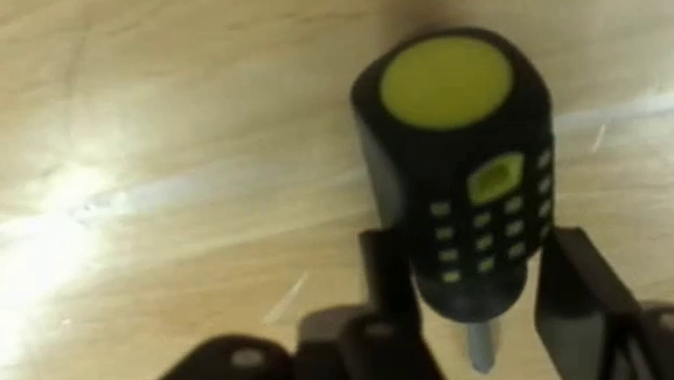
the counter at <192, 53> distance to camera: 184 millimeters
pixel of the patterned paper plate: not in this picture
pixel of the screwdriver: <457, 153>
